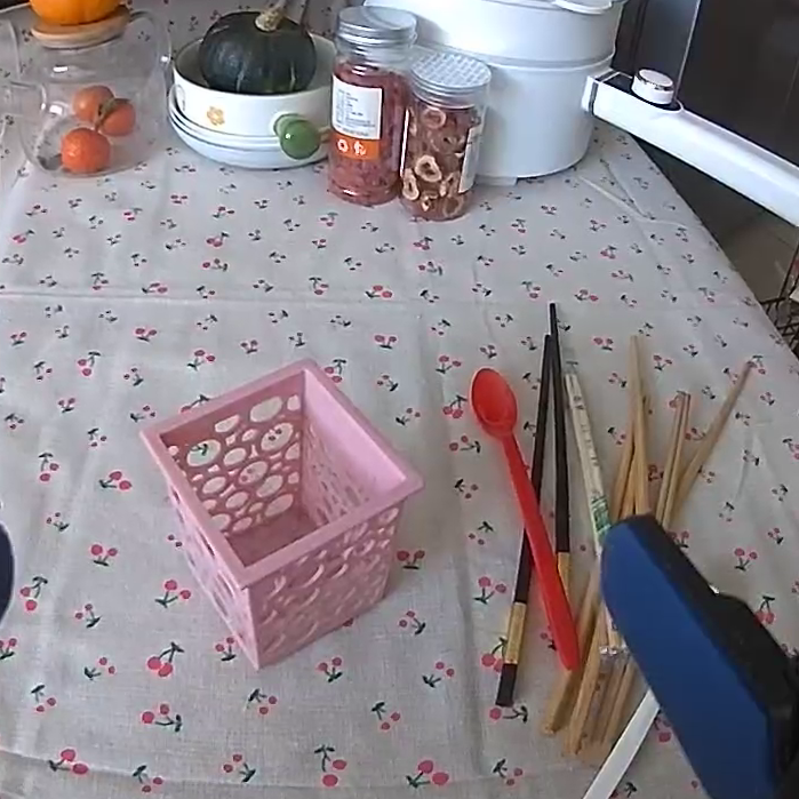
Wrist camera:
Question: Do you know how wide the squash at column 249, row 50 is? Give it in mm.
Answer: roughly 96mm

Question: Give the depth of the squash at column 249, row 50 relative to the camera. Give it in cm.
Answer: roughly 53.8cm

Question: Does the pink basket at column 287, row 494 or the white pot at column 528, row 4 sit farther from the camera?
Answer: the white pot

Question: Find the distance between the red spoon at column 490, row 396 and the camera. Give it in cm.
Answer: roughly 39.7cm

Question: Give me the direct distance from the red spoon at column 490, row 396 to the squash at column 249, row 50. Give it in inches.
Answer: roughly 13.2in

